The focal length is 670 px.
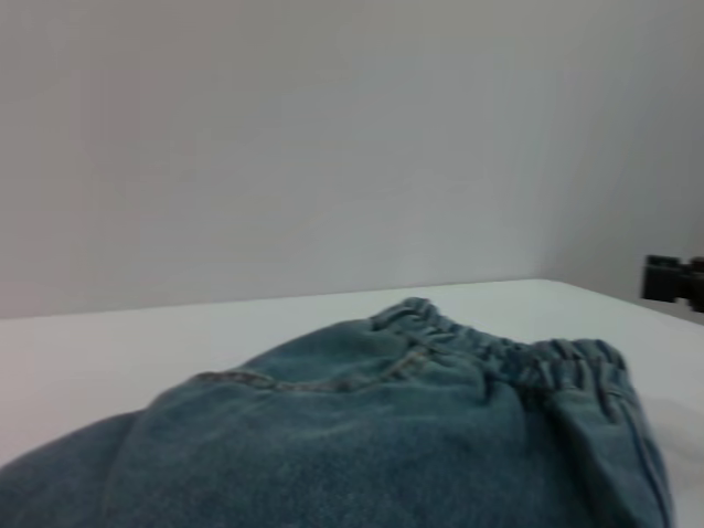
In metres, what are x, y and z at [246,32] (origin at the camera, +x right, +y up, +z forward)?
(-0.072, 0.158, 0.460)

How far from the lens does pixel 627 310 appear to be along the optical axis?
0.693 meters

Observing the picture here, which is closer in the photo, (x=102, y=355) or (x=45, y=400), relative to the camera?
(x=45, y=400)

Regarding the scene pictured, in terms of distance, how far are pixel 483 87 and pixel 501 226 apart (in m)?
0.160

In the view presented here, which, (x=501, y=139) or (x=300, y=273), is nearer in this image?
(x=300, y=273)

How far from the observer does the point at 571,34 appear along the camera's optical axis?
2.285 feet

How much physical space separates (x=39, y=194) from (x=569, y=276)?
0.647 metres

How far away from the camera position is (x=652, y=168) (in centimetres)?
89.7

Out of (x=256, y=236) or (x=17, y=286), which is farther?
(x=256, y=236)

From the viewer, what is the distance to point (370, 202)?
58.9 centimetres

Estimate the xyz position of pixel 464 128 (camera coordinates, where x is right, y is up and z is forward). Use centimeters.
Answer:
(10.5, 12.7, 63.5)

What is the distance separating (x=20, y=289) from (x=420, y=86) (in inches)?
13.94

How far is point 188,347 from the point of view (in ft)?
1.404

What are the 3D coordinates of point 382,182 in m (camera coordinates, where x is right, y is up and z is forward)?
(0.027, 0.071, 0.589)

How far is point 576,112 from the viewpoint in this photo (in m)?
0.746

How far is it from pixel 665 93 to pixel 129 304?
71.7 cm

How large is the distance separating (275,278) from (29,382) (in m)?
0.228

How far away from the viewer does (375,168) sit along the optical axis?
0.579 m

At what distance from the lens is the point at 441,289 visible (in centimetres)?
67.5

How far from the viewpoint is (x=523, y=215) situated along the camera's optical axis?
0.745 meters

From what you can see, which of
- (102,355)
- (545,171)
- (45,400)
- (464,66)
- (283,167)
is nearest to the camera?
(45,400)

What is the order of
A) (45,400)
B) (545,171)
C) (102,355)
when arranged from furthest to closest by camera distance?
1. (545,171)
2. (102,355)
3. (45,400)

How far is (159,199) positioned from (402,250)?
256mm
